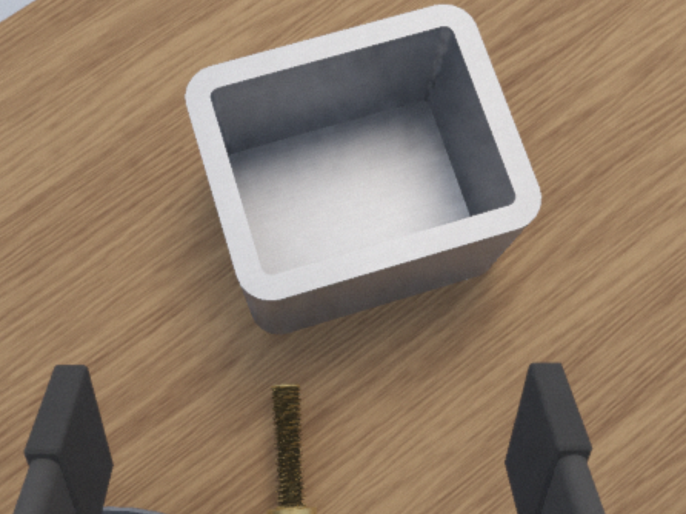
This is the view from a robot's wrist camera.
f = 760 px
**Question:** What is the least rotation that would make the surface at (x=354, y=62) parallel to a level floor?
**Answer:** 90°

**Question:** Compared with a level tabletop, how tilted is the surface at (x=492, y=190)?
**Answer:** 90°

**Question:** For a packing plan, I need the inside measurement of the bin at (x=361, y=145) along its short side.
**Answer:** 6.9 centimeters

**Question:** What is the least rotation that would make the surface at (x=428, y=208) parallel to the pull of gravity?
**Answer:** 90°

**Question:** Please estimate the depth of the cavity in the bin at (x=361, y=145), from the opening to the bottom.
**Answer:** 5.5 centimeters

